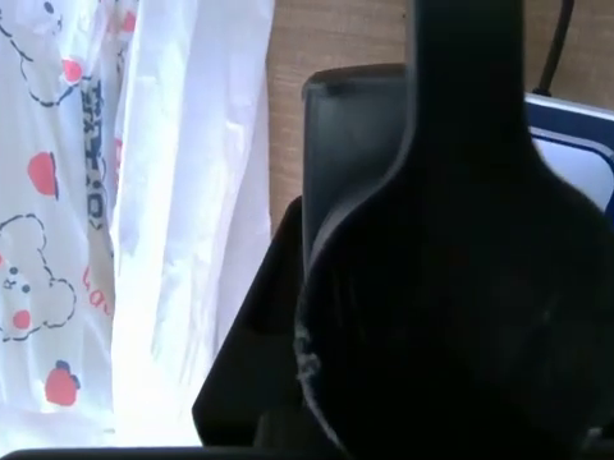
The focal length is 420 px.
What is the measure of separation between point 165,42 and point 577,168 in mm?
144

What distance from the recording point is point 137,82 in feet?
0.477

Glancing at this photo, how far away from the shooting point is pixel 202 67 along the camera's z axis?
0.155m

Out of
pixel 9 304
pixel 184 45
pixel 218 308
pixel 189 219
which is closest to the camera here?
pixel 184 45

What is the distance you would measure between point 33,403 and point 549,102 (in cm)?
31.1

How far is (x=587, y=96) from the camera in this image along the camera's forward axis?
0.591 feet

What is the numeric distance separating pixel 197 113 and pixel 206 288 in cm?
8.0

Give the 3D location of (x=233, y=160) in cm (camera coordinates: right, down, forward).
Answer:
(-3.1, -3.0, 18.3)

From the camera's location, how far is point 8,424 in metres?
0.252

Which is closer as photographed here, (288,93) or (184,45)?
(184,45)

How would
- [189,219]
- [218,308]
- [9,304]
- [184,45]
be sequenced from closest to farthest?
[184,45] < [189,219] < [218,308] < [9,304]

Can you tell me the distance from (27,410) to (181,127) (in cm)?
21.2

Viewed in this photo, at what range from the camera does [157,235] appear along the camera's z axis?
165mm

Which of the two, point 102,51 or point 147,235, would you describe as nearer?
point 147,235

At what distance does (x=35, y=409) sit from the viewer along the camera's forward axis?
0.262 m

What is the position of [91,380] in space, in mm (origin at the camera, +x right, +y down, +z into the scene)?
(-136, 95, 276)

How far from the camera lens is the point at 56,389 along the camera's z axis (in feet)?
0.884

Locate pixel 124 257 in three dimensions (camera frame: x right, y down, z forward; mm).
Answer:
(-70, 11, 168)

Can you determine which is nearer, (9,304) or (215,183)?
(215,183)

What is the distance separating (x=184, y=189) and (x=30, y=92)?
155 mm

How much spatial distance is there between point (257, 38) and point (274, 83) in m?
0.068

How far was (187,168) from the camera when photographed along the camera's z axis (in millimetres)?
164

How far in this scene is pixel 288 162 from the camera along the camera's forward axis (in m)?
0.244
